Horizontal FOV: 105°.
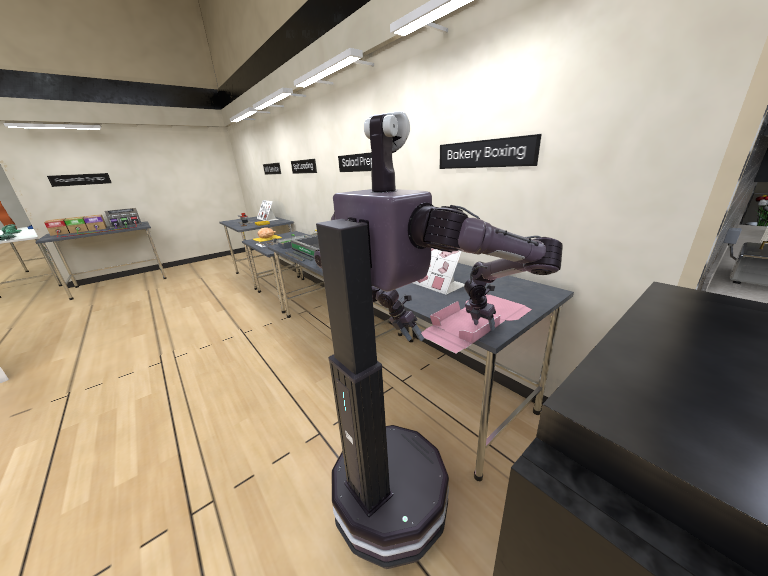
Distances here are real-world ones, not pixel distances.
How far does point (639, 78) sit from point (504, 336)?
115.4cm

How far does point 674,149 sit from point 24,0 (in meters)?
6.863

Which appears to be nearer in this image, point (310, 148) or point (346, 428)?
point (346, 428)

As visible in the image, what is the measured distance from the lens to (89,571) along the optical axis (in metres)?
1.243

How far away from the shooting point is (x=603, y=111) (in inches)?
50.21

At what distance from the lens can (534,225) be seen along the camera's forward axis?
1.637 m

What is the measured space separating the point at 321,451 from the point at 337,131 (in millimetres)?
2678

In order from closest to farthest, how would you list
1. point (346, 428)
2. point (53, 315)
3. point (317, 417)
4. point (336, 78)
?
point (346, 428), point (317, 417), point (336, 78), point (53, 315)

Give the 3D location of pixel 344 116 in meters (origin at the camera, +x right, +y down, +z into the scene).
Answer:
(-0.357, -1.551, 2.654)

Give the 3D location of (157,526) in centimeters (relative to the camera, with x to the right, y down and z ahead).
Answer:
(-107.2, 112.9, 138.9)

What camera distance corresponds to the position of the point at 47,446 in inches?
72.62

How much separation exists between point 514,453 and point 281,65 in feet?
13.520

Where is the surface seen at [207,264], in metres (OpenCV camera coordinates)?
(-3.246, -0.432, 5.398)

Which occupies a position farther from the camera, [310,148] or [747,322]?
[310,148]

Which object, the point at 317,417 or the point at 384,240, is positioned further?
the point at 317,417

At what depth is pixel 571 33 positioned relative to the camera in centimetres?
128.4

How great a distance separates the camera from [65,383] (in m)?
2.414

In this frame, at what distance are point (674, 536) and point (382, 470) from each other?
882mm

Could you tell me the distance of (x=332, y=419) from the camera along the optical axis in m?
1.925

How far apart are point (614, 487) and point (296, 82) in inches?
124.42

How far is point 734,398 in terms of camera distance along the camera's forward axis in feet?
1.864

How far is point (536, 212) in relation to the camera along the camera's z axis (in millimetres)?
1609

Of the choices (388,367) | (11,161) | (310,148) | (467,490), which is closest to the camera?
(467,490)
